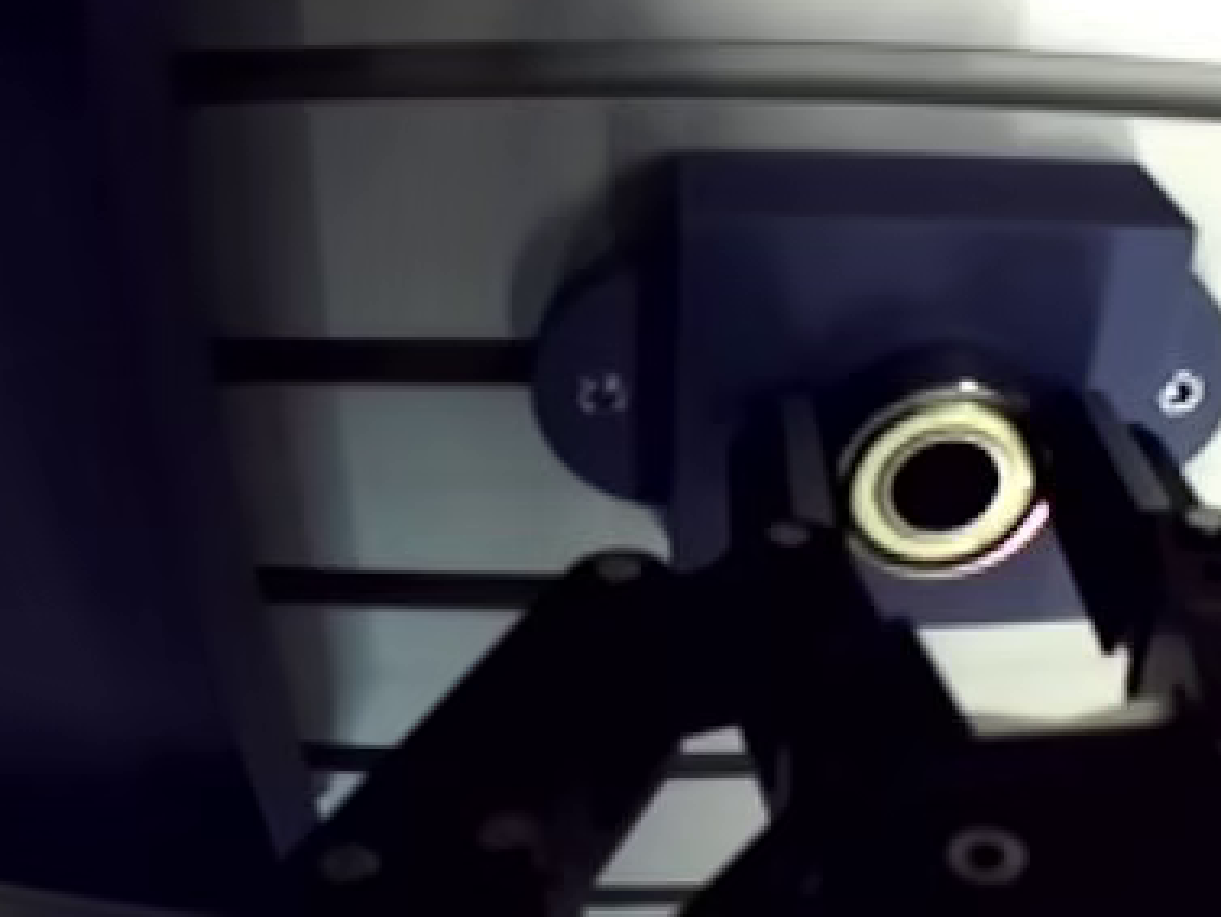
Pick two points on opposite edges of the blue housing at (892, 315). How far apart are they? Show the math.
True size: about 10.2 cm
Edges: (536, 393), (1191, 251)
Size in pixels = sqrt((1191 - 536)^2 + (393 - 251)^2) = 670 px
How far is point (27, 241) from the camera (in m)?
0.178
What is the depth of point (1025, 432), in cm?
17.5
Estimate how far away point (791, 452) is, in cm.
15.9
